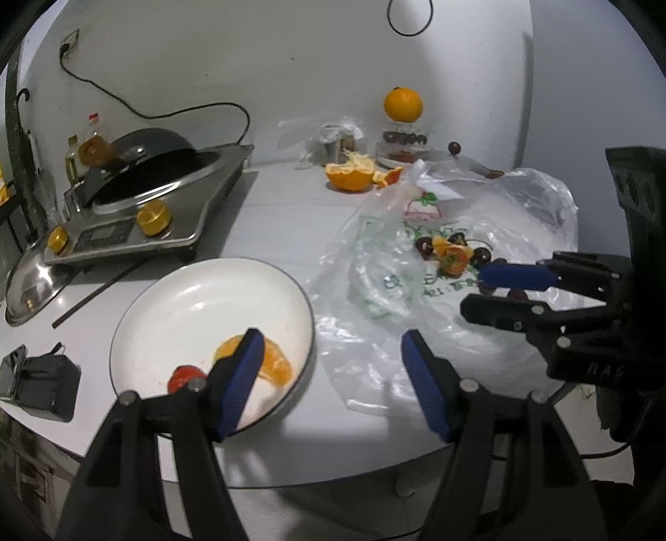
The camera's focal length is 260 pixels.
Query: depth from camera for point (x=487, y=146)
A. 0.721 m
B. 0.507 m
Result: A
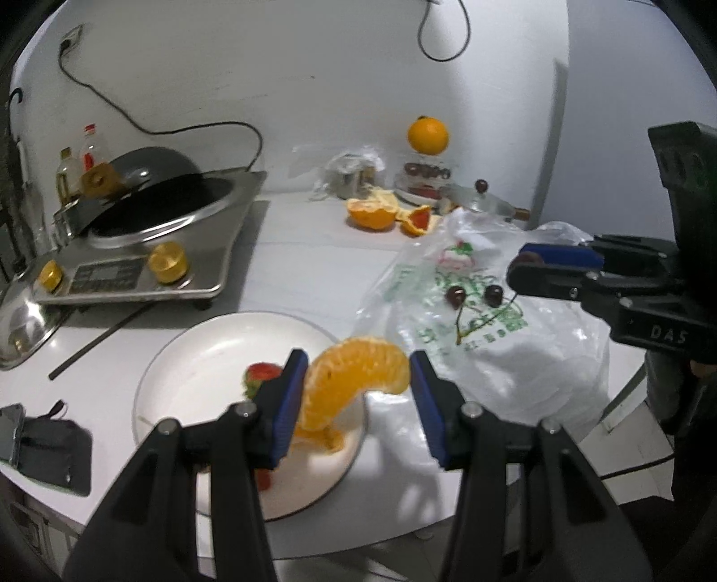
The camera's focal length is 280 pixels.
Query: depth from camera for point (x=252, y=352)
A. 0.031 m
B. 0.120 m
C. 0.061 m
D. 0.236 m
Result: D
